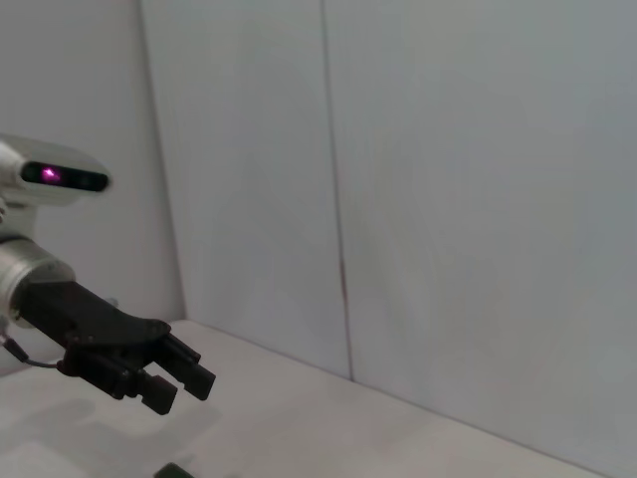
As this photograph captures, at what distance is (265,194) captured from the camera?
0.795 meters

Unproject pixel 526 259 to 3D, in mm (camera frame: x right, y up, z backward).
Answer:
(175, -16, -529)

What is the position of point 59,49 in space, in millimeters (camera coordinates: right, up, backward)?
(-379, 273, -869)

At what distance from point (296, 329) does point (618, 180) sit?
18.50 inches

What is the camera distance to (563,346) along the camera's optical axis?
522 millimetres

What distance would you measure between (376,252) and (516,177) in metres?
0.192

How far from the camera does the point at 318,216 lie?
72.5cm

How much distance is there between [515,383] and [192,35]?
0.614 meters

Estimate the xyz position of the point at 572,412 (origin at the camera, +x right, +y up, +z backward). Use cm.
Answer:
(21.6, -15.0, -53.1)

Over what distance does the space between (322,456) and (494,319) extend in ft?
0.692

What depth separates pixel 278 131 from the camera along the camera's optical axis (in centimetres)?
74.4

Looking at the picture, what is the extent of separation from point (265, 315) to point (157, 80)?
40.1cm

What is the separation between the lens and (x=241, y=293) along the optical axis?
0.896 meters

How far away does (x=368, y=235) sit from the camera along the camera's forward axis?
2.188ft

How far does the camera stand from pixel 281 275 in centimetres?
81.0

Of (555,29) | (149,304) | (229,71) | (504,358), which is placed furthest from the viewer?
(149,304)

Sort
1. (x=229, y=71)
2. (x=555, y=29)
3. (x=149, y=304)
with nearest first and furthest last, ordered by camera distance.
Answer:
(x=555, y=29) → (x=229, y=71) → (x=149, y=304)

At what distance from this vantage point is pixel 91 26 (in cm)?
89.4

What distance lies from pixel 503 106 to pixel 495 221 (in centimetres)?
10.2

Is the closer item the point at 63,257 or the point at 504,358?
the point at 504,358

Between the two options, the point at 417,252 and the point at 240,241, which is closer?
the point at 417,252

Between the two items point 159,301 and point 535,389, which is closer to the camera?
point 535,389

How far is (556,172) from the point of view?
0.491 m
